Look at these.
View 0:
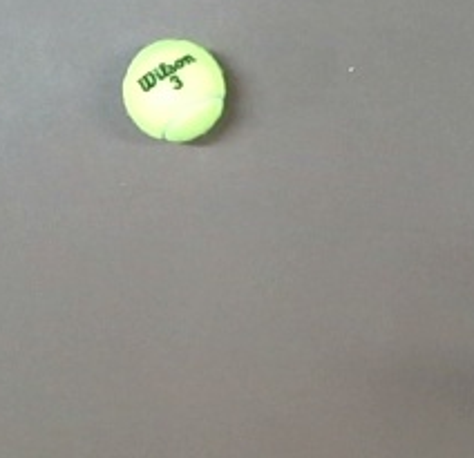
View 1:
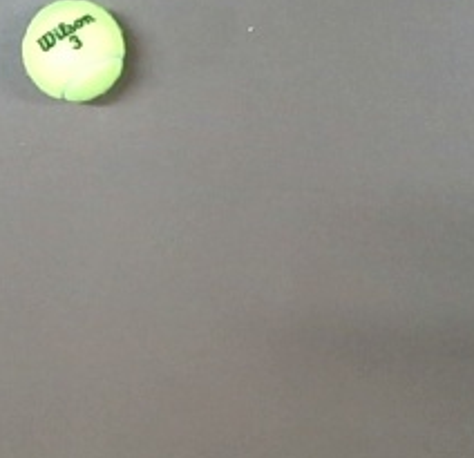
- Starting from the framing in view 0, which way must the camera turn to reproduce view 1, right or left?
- Right.
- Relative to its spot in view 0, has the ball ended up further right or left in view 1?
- Left.
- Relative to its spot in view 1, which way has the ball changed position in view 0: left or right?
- Right.
